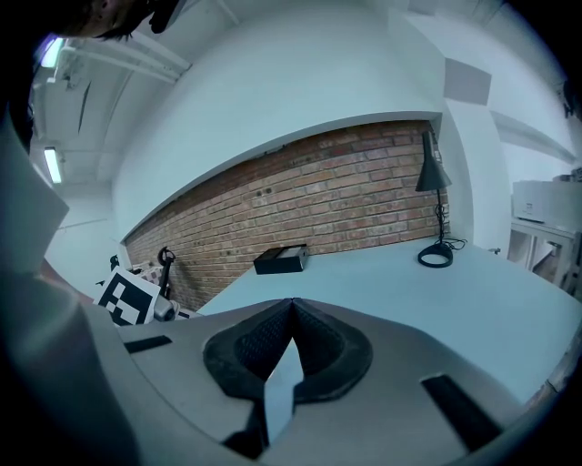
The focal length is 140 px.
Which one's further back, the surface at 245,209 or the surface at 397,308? The surface at 245,209.
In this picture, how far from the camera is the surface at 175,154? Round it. About 83 cm.
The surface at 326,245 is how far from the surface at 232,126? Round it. About 91 cm.
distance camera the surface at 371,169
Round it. About 64 cm.
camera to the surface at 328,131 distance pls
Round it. About 65 cm.
